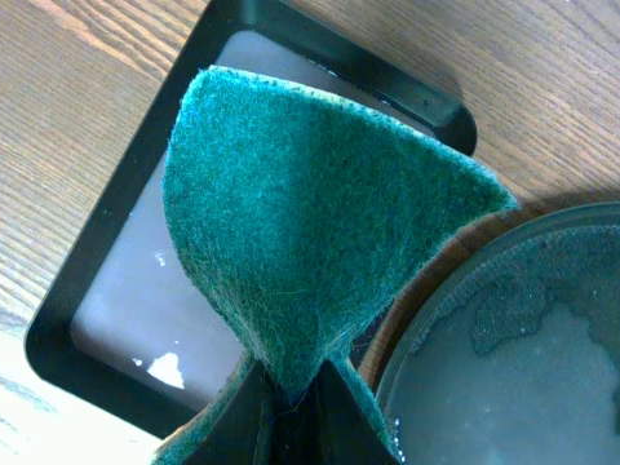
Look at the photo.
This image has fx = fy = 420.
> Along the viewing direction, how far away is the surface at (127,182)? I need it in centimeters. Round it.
26 cm
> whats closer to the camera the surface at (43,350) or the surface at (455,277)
the surface at (43,350)
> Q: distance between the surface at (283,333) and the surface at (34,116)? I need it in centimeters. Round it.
29 cm
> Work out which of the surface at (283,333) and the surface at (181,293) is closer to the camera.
the surface at (283,333)
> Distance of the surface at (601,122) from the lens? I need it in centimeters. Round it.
32 cm
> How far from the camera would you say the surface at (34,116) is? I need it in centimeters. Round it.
28 cm
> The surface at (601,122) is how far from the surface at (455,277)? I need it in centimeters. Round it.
16 cm
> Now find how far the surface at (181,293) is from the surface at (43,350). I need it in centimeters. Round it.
9 cm
